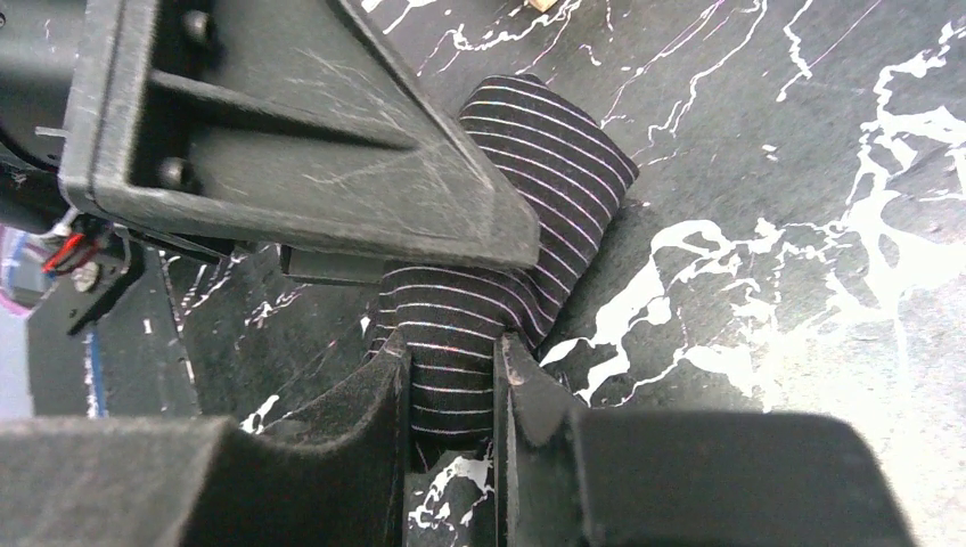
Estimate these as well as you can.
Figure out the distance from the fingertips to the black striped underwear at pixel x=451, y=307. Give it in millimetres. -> 29 millimetres.
